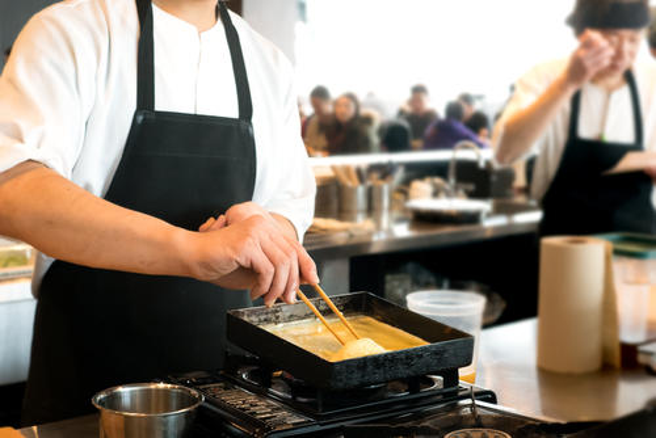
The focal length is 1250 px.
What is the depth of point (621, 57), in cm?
328.8
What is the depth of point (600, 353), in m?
2.239
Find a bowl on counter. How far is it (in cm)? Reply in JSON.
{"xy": [449, 210], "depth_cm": 392.8}
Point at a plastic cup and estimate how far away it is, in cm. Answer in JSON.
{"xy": [453, 316], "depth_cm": 203.9}
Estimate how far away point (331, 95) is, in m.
4.129
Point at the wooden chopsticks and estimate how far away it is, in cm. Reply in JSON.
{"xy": [331, 307], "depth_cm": 182.0}
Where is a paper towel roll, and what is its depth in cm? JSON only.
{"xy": [576, 306], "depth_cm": 220.2}
